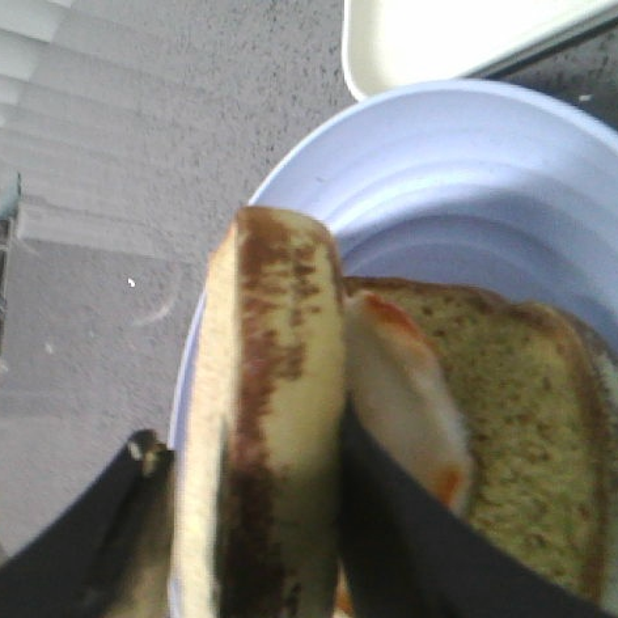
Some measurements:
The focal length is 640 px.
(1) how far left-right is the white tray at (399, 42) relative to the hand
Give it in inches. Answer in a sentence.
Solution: With respect to the gripper tips, the lateral displacement of the white tray at (399, 42) is 2.1 in right.
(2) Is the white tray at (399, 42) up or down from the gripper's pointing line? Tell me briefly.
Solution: Shift up.
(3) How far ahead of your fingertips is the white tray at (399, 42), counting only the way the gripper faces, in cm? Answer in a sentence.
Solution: Ignoring sideways offset, the white tray at (399, 42) is ahead of the fingertips along the tool axis by 14.4 cm.
